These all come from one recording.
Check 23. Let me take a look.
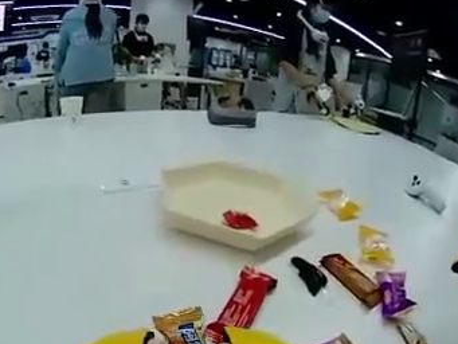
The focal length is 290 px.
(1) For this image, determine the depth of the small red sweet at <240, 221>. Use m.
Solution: 0.348 m
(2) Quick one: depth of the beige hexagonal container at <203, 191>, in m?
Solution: 0.429 m
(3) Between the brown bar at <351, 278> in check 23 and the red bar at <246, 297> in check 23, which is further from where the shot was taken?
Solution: The brown bar
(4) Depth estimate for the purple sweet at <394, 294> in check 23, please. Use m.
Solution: 0.247 m
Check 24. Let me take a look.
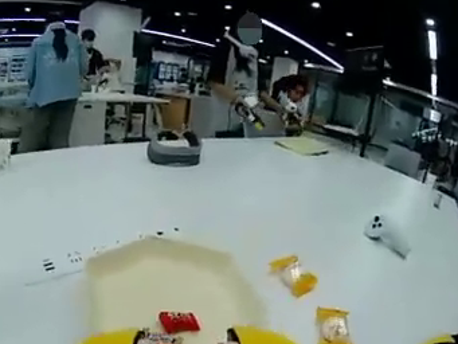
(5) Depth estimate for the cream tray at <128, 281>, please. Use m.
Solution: 0.326 m
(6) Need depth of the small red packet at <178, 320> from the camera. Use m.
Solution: 0.269 m
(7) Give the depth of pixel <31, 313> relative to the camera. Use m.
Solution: 0.231 m
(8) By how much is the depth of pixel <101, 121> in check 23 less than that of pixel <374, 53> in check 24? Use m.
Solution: 0.868 m
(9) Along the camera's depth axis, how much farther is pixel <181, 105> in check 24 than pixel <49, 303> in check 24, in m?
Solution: 4.261 m
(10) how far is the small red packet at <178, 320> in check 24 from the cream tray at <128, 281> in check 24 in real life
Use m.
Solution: 0.097 m
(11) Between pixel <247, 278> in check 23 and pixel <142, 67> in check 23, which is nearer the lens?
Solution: Pixel <247, 278> in check 23
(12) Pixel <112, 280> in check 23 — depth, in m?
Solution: 0.236 m
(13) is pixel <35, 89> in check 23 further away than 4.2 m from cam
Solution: No
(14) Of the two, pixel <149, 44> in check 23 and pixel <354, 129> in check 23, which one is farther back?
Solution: Pixel <149, 44> in check 23
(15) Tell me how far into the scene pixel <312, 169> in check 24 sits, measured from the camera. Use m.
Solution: 1.109 m
